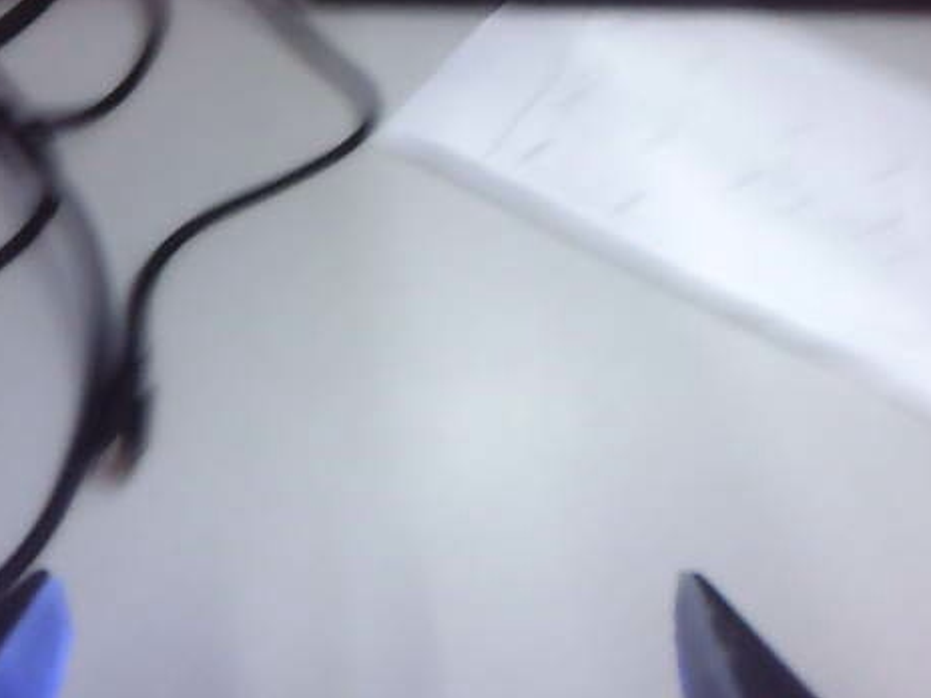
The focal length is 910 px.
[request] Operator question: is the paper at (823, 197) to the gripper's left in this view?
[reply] no
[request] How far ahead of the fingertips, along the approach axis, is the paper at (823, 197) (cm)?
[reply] 24.4cm
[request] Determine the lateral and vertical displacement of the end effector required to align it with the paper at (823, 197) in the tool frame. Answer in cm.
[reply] right: 14.7cm, down: 8.1cm
